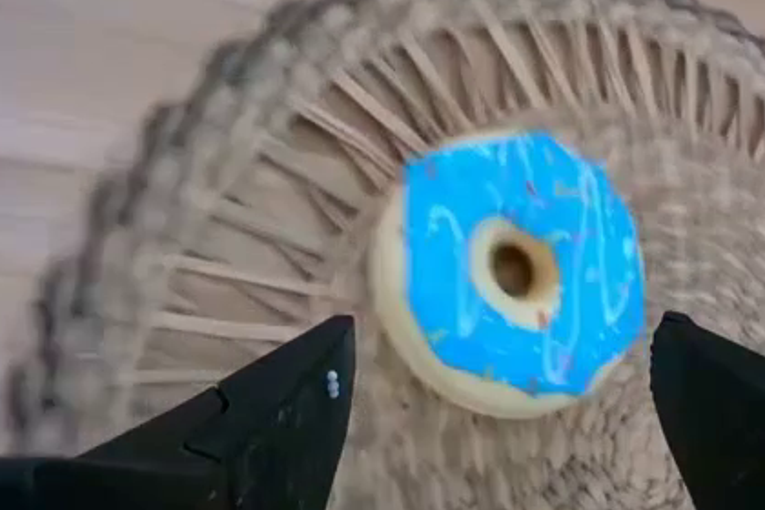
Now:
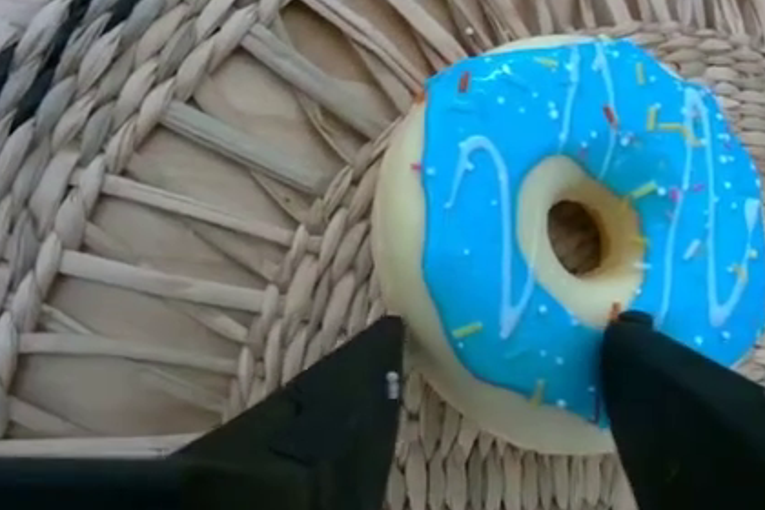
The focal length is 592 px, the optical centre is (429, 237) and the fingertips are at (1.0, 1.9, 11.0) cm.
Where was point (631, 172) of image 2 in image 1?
[547, 225]
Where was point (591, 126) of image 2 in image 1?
[517, 196]
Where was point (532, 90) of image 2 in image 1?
[476, 175]
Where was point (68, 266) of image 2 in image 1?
[160, 322]
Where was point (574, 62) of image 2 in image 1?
[503, 153]
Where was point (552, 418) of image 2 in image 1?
[500, 390]
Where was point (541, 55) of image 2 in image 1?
[481, 149]
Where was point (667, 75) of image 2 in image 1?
[567, 156]
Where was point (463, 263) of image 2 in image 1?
[434, 292]
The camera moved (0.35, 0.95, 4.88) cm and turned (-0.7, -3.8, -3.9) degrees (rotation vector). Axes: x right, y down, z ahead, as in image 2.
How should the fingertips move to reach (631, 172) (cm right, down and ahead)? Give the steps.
Match in image 1: (547, 225)
Lens distortion: small
Without the rotation = (547, 225) rotated by (0.7, 3.8, 3.9) degrees = (589, 227)
Parallax in y = 227 − 172 = 55 px
Pixels from centre = 227 − 237 = -10 px
Depth = (focal length × move down − pixels from centre × move ahead) ÷ parallax = (592 × 0.95 − (-10) × 4.88) ÷ 55 = (562.4 − (-48.8)) ÷ 55 = 611.2 ÷ 55 = 11.1 cm
Right of the camera = (x − centre x) × depth ÷ focal length = (631 − 429) × 11.1 ÷ 592 = 3.8 cm
Down from the camera = (y − centre y) × depth ÷ focal length = (172 − 237) × 11.1 ÷ 592 = -1.2 cm
From the fingertips = (right, down, depth) − fingertips = (3.8, -1.2, 11.1) − (1.0, 1.9, 11.0) = (2.8, -3.1, 0.1) cm
Between the fingers? no
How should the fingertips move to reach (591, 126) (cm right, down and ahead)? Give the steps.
Match in image 1: (517, 196)
Lens distortion: small
Without the rotation = (517, 196) rotated by (0.7, 3.8, 3.9) degrees = (561, 196)
Parallax in y = 196 − 126 = 70 px
Pixels from centre = 196 − 237 = -41 px
Depth = (focal length × move down − pixels from centre × move ahead) ÷ parallax = (592 × 0.95 − (-41) × 4.88) ÷ 70 = (562.4 − (-200.08)) ÷ 70 = 762.48 ÷ 70 = 10.9 cm
Right of the camera = (x − centre x) × depth ÷ focal length = (591 − 429) × 10.9 ÷ 592 = 3.0 cm
Down from the camera = (y − centre y) × depth ÷ focal length = (126 − 237) × 10.9 ÷ 592 = -2.0 cm
From the fingertips = (right, down, depth) − fingertips = (3.0, -2.0, 10.9) − (1.0, 1.9, 11.0) = (2.0, -3.9, -0.1) cm
Between the fingers? no
